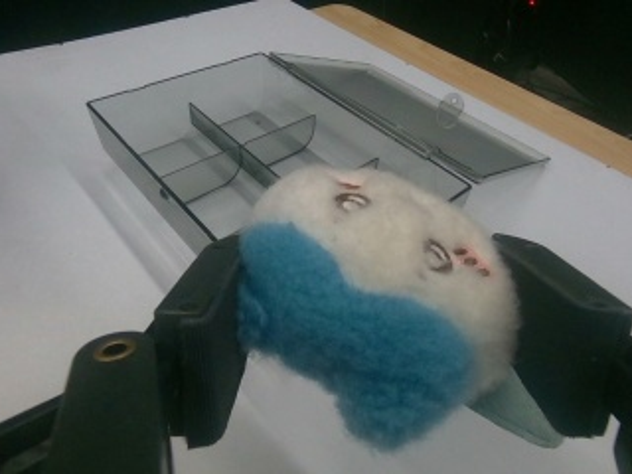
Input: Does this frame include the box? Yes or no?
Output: Yes
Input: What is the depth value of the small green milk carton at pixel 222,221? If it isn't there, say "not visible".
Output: not visible
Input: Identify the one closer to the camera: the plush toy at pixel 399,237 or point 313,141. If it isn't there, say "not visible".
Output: The plush toy at pixel 399,237
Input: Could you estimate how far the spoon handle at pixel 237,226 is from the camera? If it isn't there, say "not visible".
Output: not visible
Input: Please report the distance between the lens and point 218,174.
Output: 27.0 cm
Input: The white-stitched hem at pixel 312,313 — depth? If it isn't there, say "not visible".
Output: not visible
